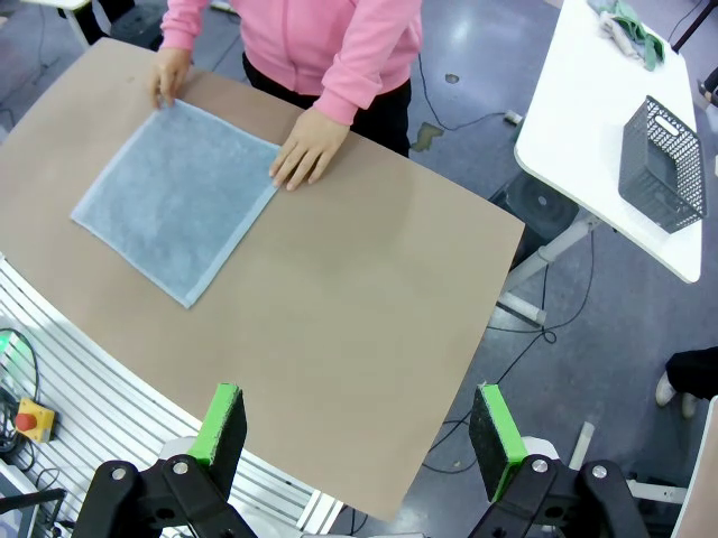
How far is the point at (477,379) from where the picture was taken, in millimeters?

about 1548 millimeters

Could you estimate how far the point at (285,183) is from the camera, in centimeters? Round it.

about 72 centimeters

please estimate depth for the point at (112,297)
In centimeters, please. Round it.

about 62 centimeters

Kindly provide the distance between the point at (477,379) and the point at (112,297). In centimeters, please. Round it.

about 134 centimeters

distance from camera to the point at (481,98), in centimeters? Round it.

about 200 centimeters

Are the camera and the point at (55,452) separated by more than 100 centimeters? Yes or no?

no

